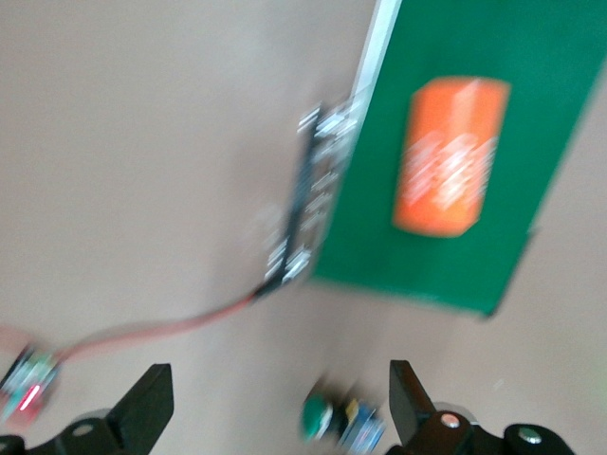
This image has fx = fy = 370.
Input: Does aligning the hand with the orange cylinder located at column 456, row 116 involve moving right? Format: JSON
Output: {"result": true}
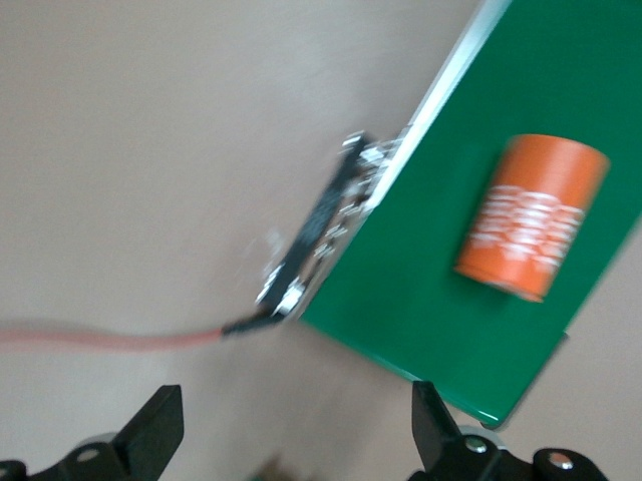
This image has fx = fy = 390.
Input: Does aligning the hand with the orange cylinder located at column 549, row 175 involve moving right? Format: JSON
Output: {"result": true}
